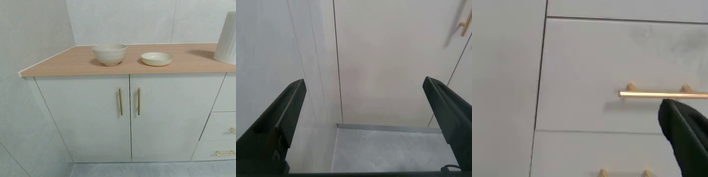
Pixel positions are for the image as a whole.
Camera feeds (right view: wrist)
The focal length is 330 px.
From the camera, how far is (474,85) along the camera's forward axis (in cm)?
55.6

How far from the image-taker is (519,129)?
642 millimetres

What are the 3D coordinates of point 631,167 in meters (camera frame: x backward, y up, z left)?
(-0.792, -0.182, -0.091)

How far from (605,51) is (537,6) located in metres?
0.134

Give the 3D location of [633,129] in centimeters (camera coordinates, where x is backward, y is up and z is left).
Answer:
(-70.2, -8.2, -8.3)

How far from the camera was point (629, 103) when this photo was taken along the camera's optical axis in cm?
65.2

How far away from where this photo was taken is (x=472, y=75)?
0.542m

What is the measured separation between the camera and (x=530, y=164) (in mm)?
723

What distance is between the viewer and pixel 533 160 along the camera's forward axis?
716 millimetres

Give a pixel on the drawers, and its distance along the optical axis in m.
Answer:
(677, 54), 0.575 m

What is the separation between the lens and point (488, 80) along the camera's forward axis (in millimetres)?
556

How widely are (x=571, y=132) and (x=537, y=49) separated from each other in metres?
0.215

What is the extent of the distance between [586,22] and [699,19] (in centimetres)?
16.2

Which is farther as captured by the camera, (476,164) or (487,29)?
(476,164)

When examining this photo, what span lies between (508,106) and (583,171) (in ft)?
0.889

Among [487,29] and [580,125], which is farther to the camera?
[580,125]

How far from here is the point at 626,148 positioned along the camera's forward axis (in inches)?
29.14
